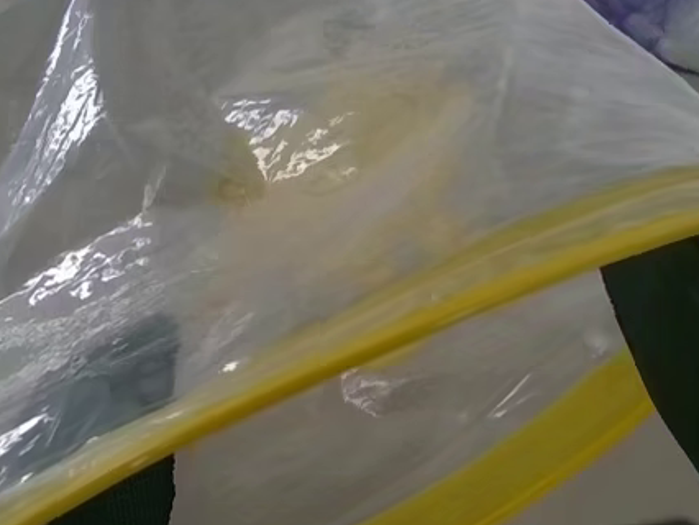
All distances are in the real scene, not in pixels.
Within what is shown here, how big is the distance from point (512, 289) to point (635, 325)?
2.8 cm

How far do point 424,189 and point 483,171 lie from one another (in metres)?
0.016

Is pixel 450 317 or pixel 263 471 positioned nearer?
pixel 450 317

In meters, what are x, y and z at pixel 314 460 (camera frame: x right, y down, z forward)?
(-0.007, 0.041, 0.134)

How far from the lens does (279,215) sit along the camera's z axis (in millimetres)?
152

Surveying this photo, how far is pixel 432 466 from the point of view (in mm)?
131

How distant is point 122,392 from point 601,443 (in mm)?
107

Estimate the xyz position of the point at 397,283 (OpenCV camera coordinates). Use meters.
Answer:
(0.006, 0.002, 0.076)

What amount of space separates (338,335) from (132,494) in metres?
0.029

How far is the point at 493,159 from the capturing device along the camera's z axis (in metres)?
0.127

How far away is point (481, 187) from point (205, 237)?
64 millimetres

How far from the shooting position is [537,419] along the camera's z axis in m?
0.133

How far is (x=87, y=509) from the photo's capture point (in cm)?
6.7

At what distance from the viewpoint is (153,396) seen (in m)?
0.078

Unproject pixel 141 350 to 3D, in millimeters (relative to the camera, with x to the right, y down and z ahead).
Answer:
(-29, 12, 90)

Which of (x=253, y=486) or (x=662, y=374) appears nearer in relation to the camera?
(x=662, y=374)

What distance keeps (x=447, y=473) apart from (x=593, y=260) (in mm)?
73

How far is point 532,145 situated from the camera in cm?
11.8

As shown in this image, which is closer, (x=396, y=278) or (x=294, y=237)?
(x=396, y=278)

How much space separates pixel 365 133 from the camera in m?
0.167

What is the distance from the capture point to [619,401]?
0.465ft
